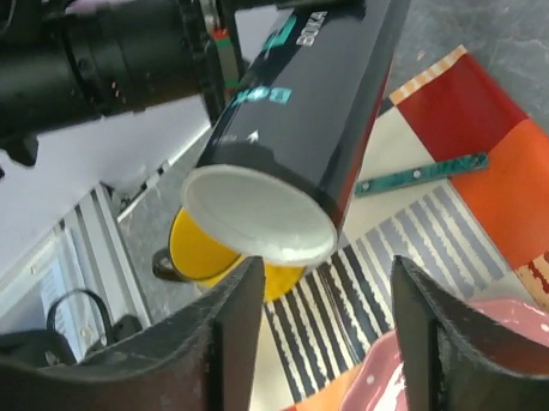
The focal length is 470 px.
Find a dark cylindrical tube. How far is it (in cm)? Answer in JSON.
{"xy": [269, 187], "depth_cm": 18.1}
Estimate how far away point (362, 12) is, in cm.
22.6
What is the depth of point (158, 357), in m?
0.075
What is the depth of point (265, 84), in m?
0.195
